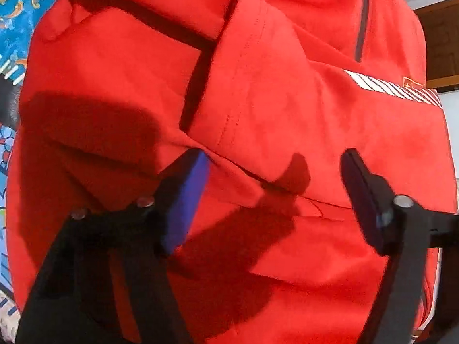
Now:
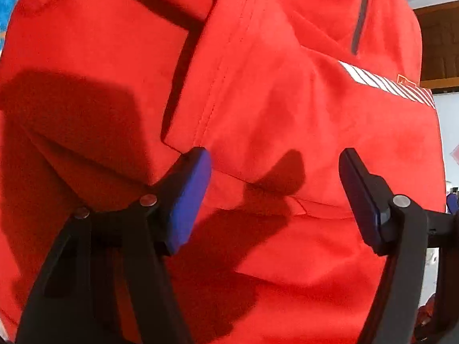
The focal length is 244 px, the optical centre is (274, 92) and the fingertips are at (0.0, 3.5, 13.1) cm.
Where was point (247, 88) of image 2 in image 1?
[258, 100]
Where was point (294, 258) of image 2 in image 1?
[306, 259]
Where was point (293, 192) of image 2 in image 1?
[303, 194]
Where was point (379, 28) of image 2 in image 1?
[381, 33]
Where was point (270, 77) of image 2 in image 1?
[278, 89]
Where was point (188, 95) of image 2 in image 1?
[203, 110]
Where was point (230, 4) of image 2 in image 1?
[240, 23]
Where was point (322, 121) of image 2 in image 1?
[330, 127]
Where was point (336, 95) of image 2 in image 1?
[342, 102]
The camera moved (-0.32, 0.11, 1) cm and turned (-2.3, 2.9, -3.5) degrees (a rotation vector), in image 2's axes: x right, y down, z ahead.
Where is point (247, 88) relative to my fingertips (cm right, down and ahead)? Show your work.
Same point in image 1: (258, 100)
Lens distortion: small
Without the rotation = (258, 100) rotated by (2.3, -2.9, 3.5) degrees = (245, 89)
Parallax in x = 245 - 247 = -2 px, too small to triangulate
Depth ≈ 13.0 cm
Right of the camera = (x - centre x) × depth / focal length = (247 - 274) × 13.0 / 244 = -1.4 cm
Down from the camera = (y - centre y) × depth / focal length = (88 - 92) × 13.0 / 244 = -0.2 cm
Offset = (right, down, depth) - fingertips = (-1.4, -0.2, 13.0) - (0.0, 3.5, 13.1) = (-1.4, -3.7, -0.1) cm
Between the fingers? no
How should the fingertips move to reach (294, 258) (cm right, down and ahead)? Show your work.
Same point in image 1: (306, 259)
Lens distortion: too large to triangulate
Depth ≈ 12.0 cm
Right of the camera ≈ 1.1 cm
Down from the camera ≈ 9.8 cm
Offset = (right, down, depth) - fingertips = (1.1, 9.8, 12.0) - (0.0, 3.5, 13.1) = (1.1, 6.3, -1.1) cm
Between the fingers? no
